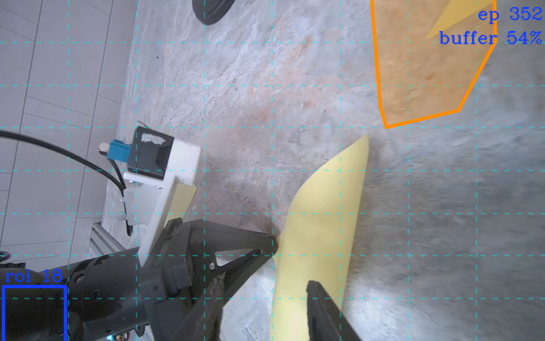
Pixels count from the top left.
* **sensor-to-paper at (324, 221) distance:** 161 mm
